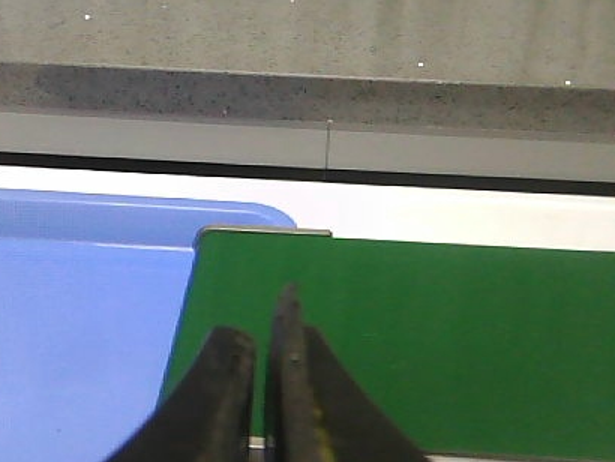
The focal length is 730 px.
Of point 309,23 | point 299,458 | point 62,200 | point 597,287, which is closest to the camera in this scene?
point 299,458

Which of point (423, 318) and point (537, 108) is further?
point (537, 108)

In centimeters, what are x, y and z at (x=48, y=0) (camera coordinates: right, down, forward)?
(-25.0, -22.3, 69.4)

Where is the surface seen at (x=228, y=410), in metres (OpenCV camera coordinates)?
(-0.009, 0.021, 0.089)

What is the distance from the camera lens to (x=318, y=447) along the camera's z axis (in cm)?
8.1

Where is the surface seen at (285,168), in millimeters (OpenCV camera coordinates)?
(-19, -53, 624)

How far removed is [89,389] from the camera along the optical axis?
1.355 ft

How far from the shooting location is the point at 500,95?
1.879ft

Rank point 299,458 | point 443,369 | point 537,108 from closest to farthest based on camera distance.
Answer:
point 299,458
point 443,369
point 537,108

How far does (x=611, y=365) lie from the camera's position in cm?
35.7

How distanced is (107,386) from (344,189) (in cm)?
27.0

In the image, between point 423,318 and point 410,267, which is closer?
point 423,318

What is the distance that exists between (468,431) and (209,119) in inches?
14.16

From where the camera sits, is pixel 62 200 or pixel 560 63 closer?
pixel 62 200

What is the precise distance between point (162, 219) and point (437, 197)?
225mm

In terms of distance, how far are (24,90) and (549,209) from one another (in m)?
0.430

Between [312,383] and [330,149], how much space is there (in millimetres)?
522

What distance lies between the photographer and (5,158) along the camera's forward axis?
625 millimetres

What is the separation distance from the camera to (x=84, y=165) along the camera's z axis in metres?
0.627

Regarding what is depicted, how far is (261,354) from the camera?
14.25 inches

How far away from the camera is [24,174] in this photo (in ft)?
1.988

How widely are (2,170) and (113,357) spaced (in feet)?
0.859

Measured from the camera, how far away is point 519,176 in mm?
617
